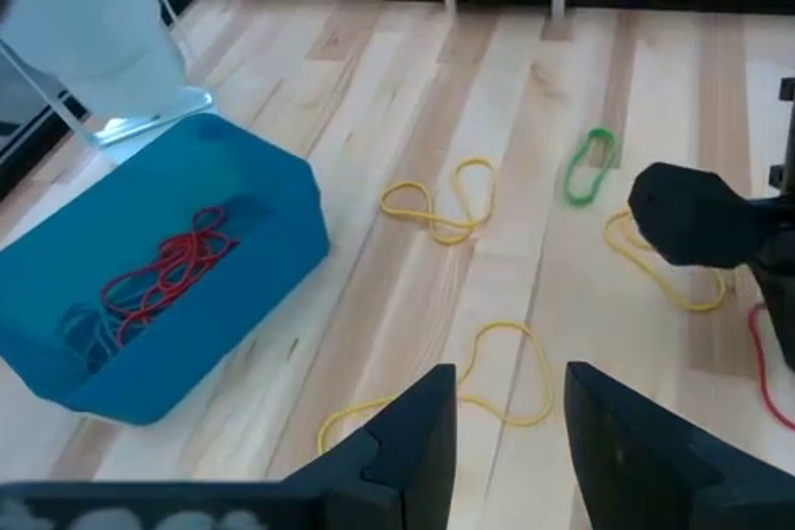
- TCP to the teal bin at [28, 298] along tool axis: 20.6 cm
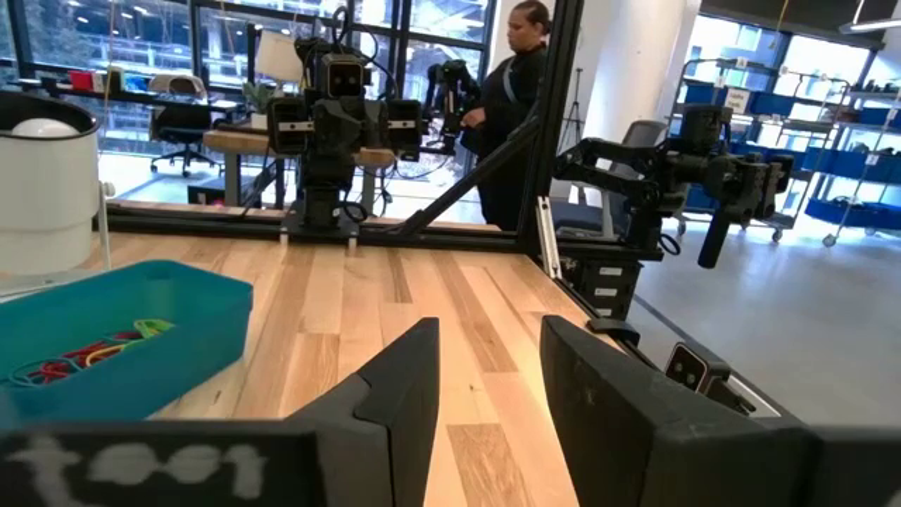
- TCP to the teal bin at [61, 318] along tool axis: 23.9 cm
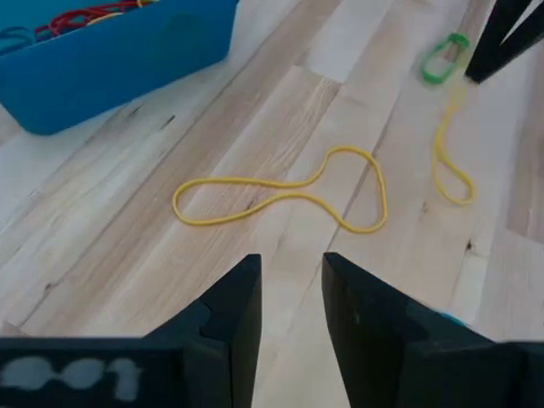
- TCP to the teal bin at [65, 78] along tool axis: 13.8 cm
